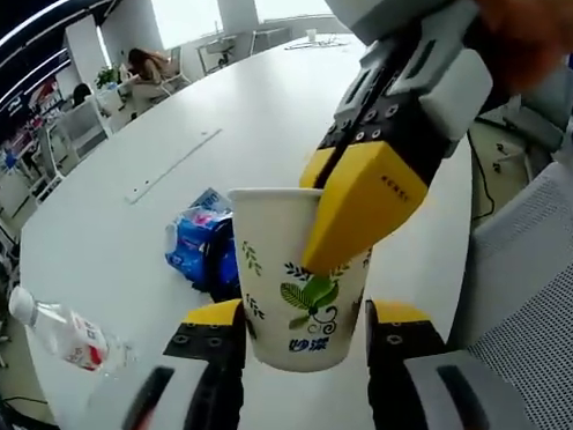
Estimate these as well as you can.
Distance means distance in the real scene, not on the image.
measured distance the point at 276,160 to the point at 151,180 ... 28.7 cm
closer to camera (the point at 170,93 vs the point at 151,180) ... the point at 151,180
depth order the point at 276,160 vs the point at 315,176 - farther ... the point at 276,160
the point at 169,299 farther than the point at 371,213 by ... 21.5 cm
